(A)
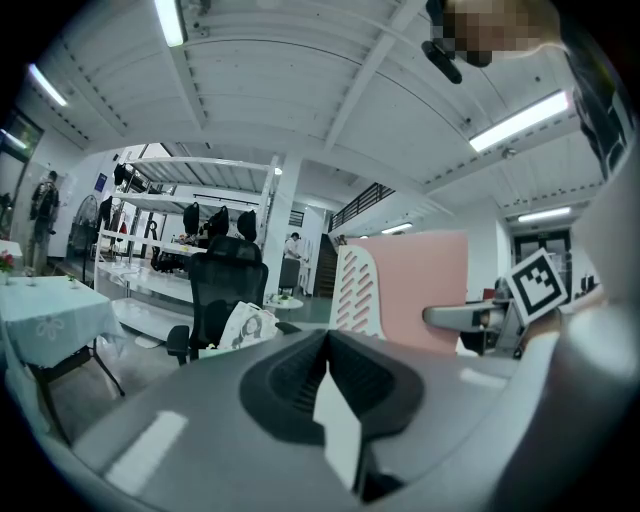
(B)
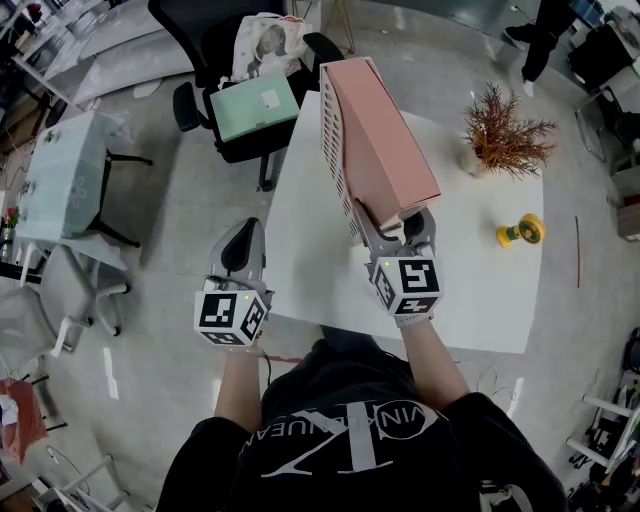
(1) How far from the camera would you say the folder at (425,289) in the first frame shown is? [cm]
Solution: 20 centimeters.
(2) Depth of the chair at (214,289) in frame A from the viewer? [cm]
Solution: 79 centimeters.
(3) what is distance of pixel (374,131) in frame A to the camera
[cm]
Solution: 161 centimeters.
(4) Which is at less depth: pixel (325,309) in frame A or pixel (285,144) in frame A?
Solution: Pixel (285,144) in frame A.
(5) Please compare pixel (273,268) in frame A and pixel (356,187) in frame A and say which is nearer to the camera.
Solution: Pixel (273,268) in frame A.
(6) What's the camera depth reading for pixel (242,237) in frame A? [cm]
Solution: 112 centimeters.
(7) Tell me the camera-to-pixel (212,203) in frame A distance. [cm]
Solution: 108 centimeters.
